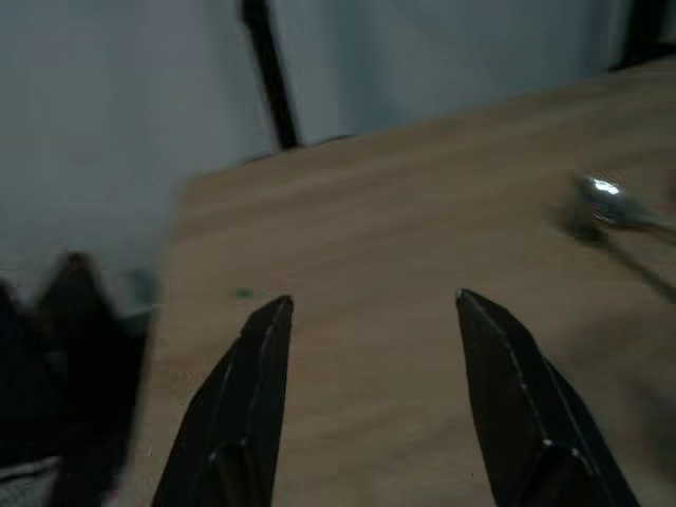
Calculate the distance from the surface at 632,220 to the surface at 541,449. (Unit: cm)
The distance is about 32.4 centimetres.

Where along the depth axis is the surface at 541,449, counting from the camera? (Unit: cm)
The depth is 6.5 centimetres.

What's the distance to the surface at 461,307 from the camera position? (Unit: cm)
Roughly 10.7 centimetres.

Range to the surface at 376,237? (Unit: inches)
14.4 inches from the camera.

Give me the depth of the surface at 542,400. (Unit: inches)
I'd estimate 2.8 inches.

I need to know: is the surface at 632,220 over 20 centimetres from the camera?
Yes.

